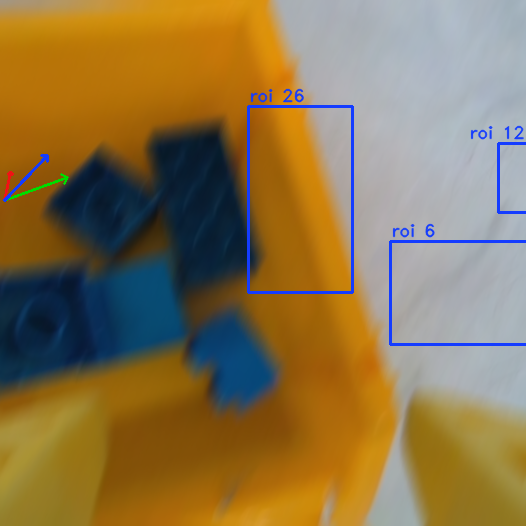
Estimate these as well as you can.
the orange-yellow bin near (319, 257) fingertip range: 0.054m
